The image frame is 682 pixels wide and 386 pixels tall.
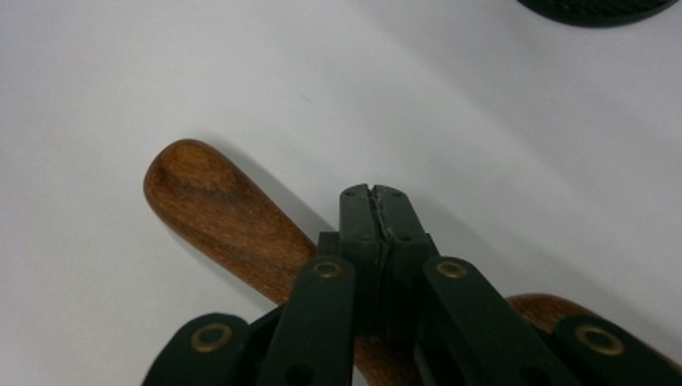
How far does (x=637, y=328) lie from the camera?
0.367 ft

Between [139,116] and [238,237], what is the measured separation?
0.076 meters

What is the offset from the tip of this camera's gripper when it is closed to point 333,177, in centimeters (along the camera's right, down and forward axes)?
(-1.1, -1.2, 1.3)

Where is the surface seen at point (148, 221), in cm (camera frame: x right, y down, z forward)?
(-7.0, 1.1, 12.8)

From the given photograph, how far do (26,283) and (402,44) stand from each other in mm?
165

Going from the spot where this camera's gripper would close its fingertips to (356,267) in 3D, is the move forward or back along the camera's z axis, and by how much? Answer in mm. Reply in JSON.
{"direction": "back", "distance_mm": 35}

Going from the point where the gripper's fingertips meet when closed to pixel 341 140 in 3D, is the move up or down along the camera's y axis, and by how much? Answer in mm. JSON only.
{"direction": "up", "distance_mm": 25}

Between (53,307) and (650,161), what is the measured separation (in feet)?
0.710

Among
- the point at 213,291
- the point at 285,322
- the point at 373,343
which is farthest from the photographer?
the point at 213,291

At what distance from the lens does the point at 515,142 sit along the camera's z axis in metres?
0.123

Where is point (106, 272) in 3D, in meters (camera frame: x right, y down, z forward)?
(-0.085, 0.029, 0.126)

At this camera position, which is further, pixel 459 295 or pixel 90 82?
pixel 90 82

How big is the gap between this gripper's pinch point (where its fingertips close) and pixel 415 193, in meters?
0.021

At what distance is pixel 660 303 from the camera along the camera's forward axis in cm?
11.3

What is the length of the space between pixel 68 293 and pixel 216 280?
0.181 ft

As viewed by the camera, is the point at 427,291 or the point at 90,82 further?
the point at 90,82

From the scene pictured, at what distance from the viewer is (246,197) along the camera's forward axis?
0.098 meters

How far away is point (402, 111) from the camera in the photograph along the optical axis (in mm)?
128

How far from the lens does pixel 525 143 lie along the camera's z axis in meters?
0.123

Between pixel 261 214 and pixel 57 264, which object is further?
pixel 57 264

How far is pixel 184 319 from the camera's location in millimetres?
122

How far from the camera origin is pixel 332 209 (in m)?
0.124

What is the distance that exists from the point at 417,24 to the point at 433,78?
0.022 metres

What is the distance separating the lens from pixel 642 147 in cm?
12.0

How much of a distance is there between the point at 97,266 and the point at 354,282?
0.110 m

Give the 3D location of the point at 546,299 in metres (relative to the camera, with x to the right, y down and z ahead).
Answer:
(0.061, 0.032, 0.103)

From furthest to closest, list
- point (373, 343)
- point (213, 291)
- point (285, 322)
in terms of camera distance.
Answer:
1. point (213, 291)
2. point (373, 343)
3. point (285, 322)
